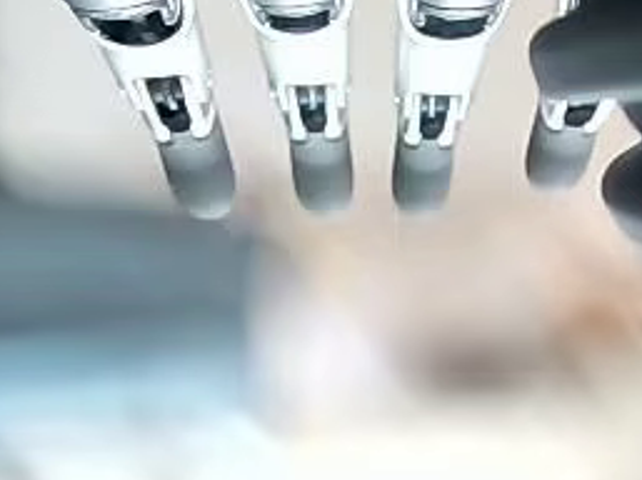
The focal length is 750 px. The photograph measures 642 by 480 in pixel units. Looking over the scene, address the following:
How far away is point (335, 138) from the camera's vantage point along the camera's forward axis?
0.196 metres

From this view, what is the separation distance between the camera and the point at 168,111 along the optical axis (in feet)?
0.498

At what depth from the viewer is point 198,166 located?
0.545ft

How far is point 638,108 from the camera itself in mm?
78
